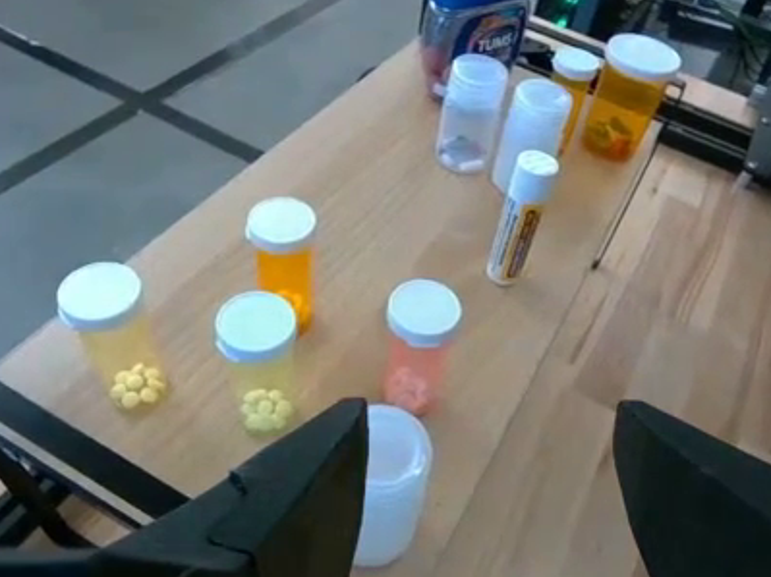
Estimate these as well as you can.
The amber bottle @ (x=621, y=95) — how wide is it in reality in metres? Roughly is fine.

0.04

What distance is the shelf @ (x=375, y=182) from the camera at in metres? Roughly is fine.

0.36

